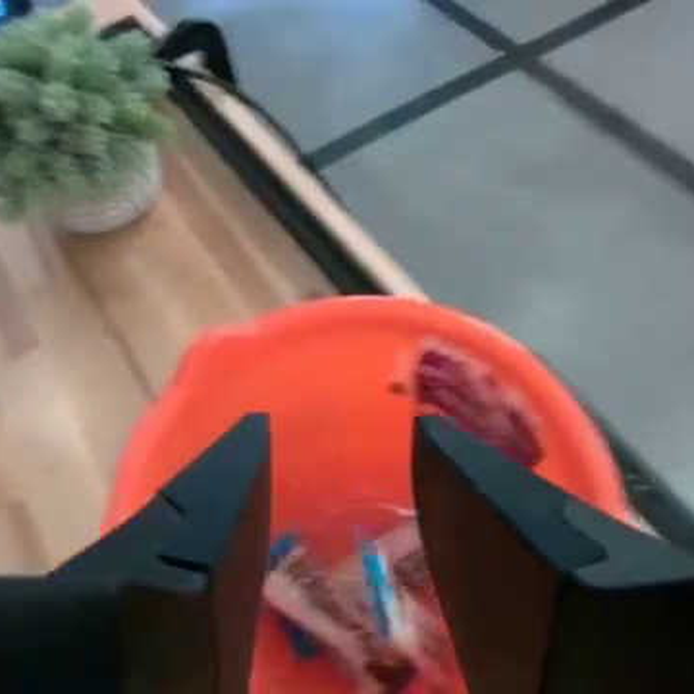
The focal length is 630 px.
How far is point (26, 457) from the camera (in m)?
0.381
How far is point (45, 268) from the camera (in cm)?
46.0
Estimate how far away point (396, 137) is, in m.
1.675
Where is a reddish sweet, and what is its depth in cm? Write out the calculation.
Location: (467, 398)
Endpoints: (416, 364), (537, 432)
Size in pixels = sqrt((537 - 416)**2 + (432 - 364)**2) = 139 px
Real size ~ 5.5 cm
Depth = focal length * real size / size in pixels = 630 * 5.5 / 139 = 24.9 cm
